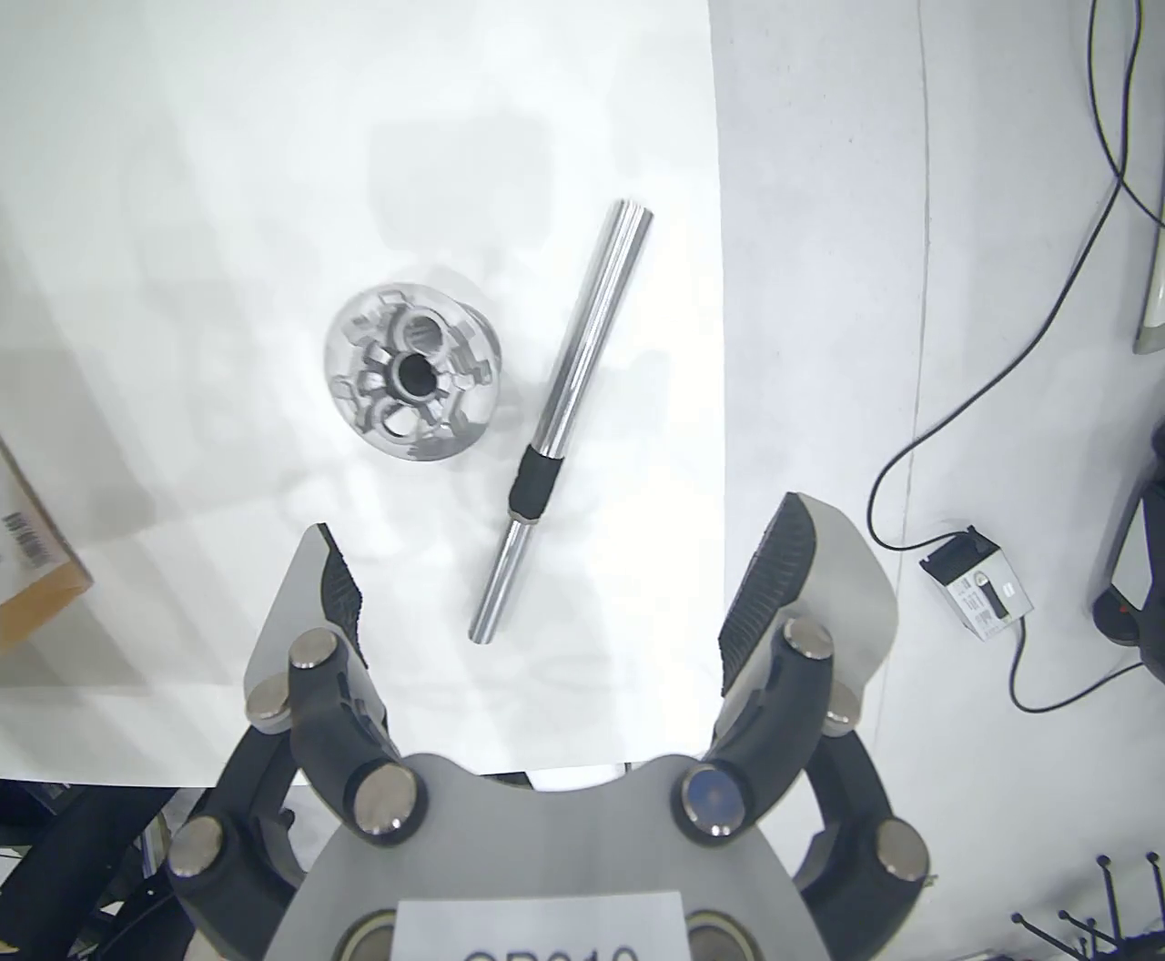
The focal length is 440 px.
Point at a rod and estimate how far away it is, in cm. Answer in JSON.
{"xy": [624, 231], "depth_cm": 17.3}
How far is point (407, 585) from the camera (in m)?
0.253
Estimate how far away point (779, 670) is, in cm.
7.0
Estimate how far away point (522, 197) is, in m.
0.171
